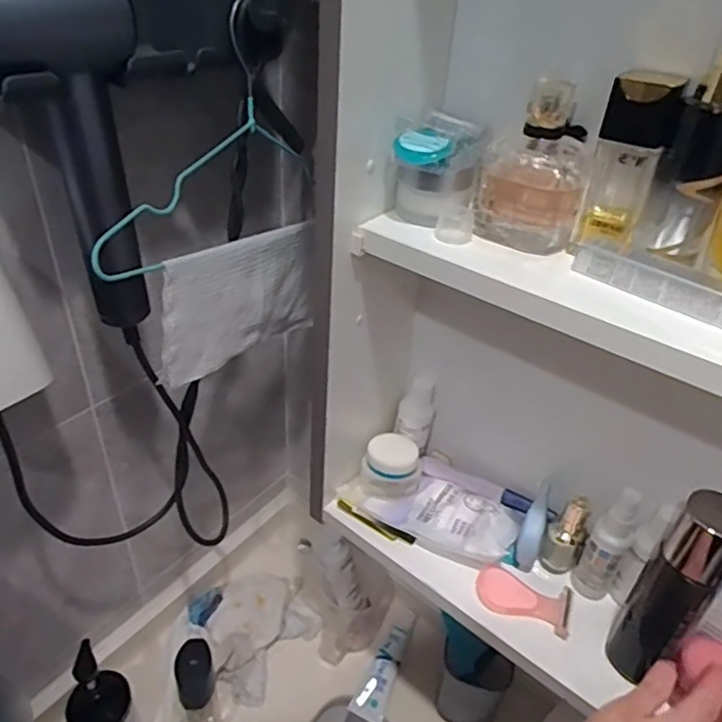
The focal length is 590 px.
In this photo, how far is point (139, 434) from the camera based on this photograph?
614 millimetres

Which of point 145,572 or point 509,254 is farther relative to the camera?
point 145,572

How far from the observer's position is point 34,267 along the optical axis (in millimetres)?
440

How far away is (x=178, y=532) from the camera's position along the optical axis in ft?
2.44

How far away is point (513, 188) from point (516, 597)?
335 millimetres

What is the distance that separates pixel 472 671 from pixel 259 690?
0.25 metres

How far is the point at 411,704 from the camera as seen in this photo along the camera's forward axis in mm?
731

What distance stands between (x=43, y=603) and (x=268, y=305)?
1.326 ft

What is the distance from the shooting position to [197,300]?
0.43 metres

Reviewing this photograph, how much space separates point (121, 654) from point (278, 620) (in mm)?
193

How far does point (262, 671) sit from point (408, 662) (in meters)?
0.18

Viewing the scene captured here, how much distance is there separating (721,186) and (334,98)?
22.8cm

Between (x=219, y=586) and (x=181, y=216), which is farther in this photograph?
(x=219, y=586)

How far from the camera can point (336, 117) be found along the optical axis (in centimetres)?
36.0

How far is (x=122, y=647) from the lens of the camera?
0.72m

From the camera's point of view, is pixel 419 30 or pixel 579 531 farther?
pixel 579 531

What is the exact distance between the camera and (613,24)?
1.169ft

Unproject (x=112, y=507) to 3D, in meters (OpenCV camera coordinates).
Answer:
(-0.262, 0.154, 0.616)

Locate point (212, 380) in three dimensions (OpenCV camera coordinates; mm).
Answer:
(-168, 22, 661)

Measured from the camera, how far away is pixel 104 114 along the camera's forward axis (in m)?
0.37

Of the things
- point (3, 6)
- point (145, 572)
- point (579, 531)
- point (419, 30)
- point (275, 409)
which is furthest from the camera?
point (275, 409)

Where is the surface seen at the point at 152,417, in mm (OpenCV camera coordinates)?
(-222, 60, 619)

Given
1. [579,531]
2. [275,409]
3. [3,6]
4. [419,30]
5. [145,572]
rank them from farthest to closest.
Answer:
1. [275,409]
2. [145,572]
3. [579,531]
4. [419,30]
5. [3,6]
